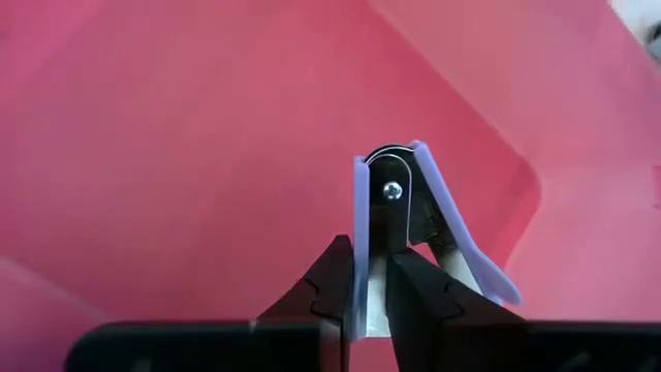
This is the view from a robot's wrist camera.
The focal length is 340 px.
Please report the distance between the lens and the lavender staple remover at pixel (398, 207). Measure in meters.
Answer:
About 0.094 m
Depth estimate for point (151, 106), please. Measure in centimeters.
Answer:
About 12.4 cm
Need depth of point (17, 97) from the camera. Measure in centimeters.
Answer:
About 11.1 cm
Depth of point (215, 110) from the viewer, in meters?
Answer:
About 0.132 m
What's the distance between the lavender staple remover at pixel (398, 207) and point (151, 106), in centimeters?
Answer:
About 9.8 cm
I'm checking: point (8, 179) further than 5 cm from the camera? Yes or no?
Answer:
Yes
